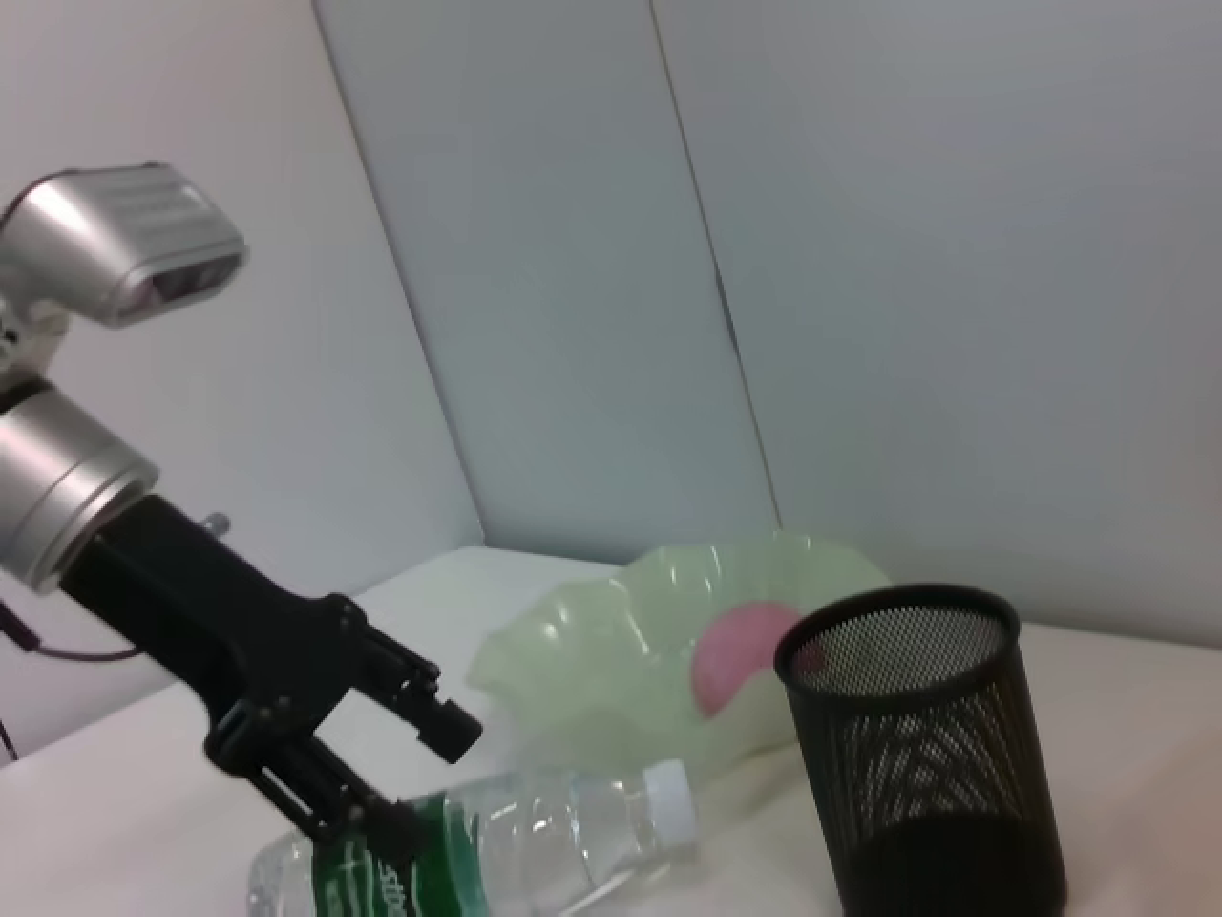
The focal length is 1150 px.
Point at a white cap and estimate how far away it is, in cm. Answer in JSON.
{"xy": [669, 791], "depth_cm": 46.2}
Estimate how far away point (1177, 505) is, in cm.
52.2
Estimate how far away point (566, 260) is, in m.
0.801
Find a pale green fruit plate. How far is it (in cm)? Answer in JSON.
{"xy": [587, 673], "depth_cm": 65.0}
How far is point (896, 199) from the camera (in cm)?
57.2
